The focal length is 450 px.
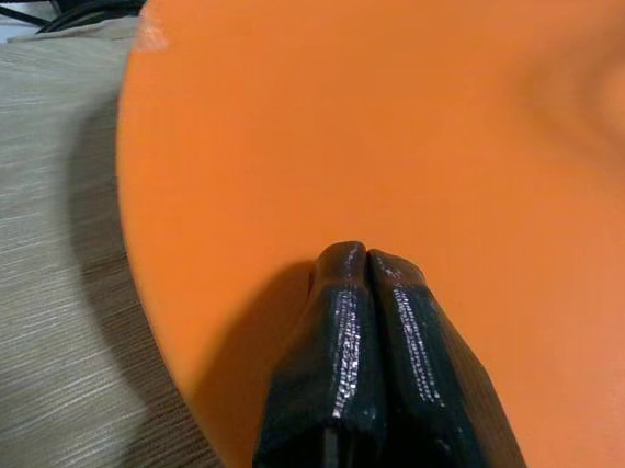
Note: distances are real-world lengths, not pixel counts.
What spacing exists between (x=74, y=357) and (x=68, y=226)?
57mm

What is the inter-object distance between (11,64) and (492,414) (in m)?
0.279

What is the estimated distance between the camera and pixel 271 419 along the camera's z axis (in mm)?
60

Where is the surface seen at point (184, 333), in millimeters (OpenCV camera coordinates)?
(-27, 21, 95)

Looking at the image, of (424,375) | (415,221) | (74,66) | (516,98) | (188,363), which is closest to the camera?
(424,375)

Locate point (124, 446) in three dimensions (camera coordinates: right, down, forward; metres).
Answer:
(-0.042, 0.047, 0.099)

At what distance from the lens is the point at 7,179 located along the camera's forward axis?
0.181 metres

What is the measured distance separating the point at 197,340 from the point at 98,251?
0.071 m

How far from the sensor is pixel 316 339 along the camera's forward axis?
6.5 centimetres

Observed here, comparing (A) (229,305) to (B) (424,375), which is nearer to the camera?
(B) (424,375)

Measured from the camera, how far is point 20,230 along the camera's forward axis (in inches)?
6.17

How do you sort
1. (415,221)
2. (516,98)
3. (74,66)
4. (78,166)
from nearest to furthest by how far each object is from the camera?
(415,221)
(516,98)
(78,166)
(74,66)

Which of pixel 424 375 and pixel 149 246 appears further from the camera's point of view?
pixel 149 246

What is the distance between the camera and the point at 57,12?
325 millimetres

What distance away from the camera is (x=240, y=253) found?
0.348 ft

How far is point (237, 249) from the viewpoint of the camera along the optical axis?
0.351 ft

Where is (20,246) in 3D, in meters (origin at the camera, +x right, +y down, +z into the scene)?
(-0.098, 0.004, 0.150)

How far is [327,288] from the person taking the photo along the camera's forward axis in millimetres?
74

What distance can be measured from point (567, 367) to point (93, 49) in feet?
0.943

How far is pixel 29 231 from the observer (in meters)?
0.156

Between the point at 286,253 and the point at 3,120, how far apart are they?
18.3 centimetres

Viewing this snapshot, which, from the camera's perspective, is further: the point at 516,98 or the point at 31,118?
the point at 31,118

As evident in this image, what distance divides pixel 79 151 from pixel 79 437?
5.09 inches
